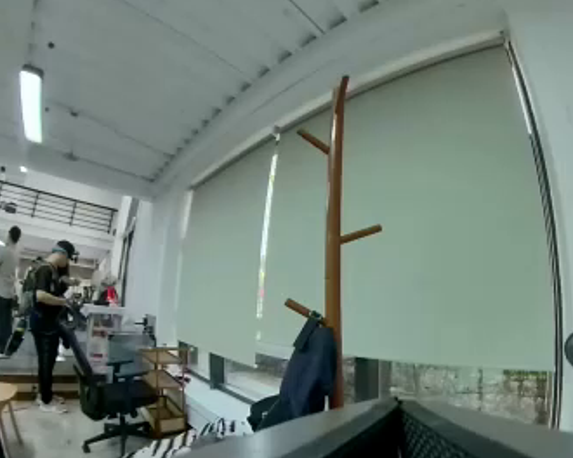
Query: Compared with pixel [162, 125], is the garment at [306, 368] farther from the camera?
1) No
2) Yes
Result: 1
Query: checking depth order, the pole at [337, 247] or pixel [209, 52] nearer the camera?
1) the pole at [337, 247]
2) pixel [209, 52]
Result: 1
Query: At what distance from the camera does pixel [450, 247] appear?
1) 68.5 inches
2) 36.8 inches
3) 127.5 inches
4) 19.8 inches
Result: 2
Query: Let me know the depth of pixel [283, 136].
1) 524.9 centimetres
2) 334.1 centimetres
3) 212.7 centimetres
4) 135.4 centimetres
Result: 3
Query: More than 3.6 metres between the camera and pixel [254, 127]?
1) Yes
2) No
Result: 2
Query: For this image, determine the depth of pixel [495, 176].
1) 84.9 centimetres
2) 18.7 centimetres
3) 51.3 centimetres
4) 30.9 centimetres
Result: 1
